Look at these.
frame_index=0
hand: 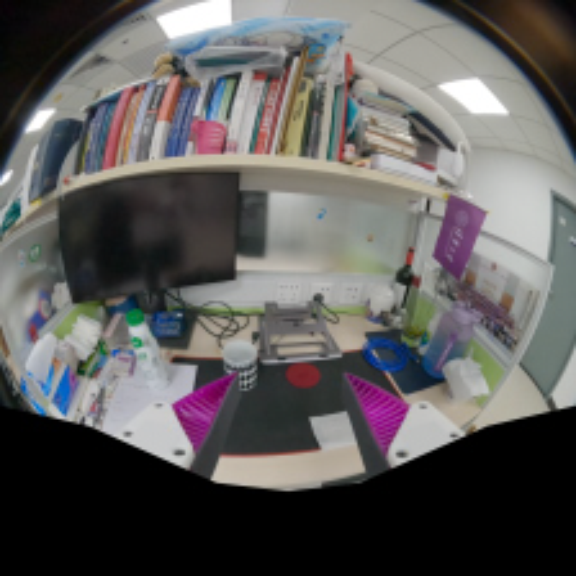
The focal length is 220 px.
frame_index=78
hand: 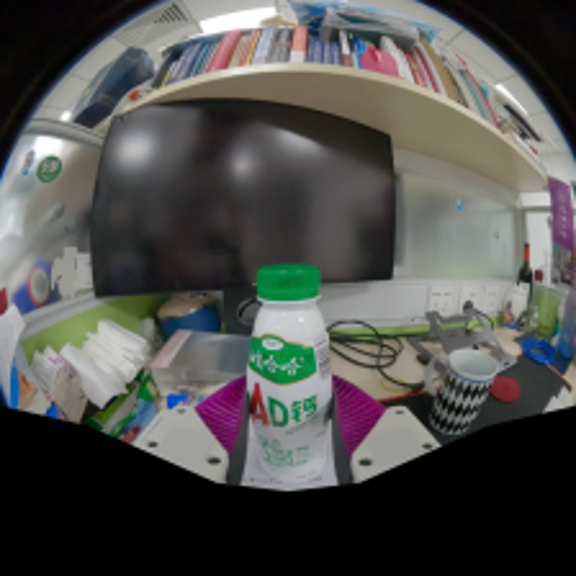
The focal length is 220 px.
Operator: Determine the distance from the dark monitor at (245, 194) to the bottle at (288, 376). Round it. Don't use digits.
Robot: Twenty-nine centimetres
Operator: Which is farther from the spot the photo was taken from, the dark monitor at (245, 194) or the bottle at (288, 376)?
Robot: The dark monitor
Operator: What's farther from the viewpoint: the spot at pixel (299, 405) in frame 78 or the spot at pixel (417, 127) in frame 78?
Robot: The spot at pixel (417, 127) in frame 78
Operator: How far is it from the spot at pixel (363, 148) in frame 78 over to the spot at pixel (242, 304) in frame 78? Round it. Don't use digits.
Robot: Thirty-nine centimetres
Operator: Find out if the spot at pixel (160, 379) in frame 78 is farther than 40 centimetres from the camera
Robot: Nope
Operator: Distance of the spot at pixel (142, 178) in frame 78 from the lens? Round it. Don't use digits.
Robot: Twenty-six centimetres
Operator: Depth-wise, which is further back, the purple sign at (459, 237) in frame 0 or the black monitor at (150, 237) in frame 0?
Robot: The black monitor
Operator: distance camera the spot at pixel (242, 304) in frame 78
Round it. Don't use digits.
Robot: Forty-two centimetres
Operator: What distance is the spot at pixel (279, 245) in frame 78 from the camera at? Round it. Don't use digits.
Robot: Thirty-five centimetres
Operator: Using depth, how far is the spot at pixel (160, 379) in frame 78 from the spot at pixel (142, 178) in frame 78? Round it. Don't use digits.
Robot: Thirty-one centimetres
